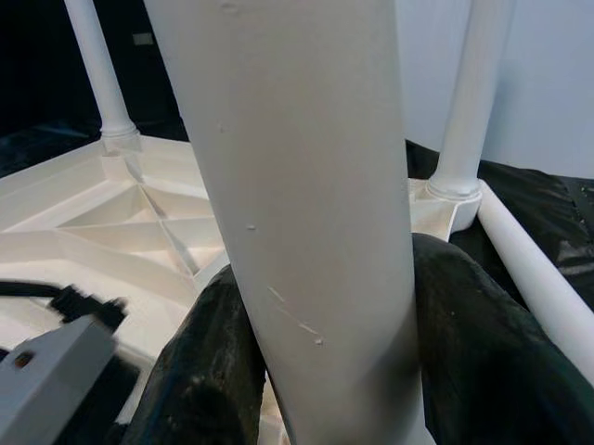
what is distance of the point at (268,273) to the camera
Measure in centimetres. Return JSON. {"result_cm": 6.0}
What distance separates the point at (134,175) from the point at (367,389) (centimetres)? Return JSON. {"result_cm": 53.0}
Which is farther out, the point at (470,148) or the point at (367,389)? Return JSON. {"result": "point at (470,148)"}
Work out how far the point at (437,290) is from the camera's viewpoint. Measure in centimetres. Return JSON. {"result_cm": 6.5}
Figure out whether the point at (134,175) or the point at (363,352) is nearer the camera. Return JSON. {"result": "point at (363,352)"}
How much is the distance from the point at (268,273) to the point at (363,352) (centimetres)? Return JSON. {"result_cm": 2.2}
